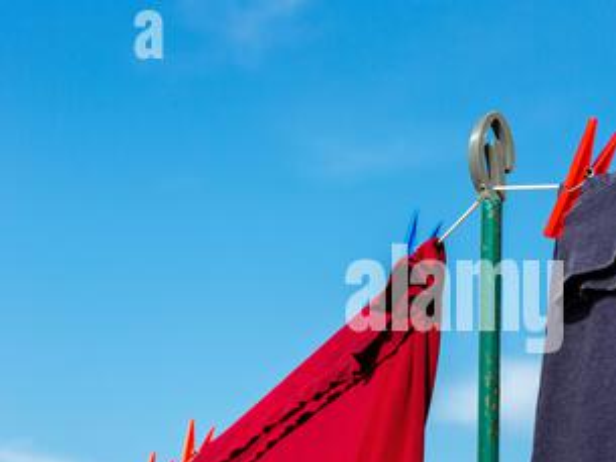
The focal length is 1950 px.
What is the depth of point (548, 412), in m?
1.25
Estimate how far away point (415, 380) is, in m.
1.30
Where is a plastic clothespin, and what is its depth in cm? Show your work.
Pixel: (580, 176)
Edge pixels: (548, 237), (596, 120)
Size in pixels = √((596 − 548)² + (237 − 120)²) = 126 px
Real size ≈ 8.3 cm
Distance = focal length × real size / size in pixels = 1950 × 8.3 / 126 = 128.5 cm
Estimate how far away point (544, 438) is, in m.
1.25
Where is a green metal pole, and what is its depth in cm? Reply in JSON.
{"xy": [489, 408], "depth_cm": 126.7}
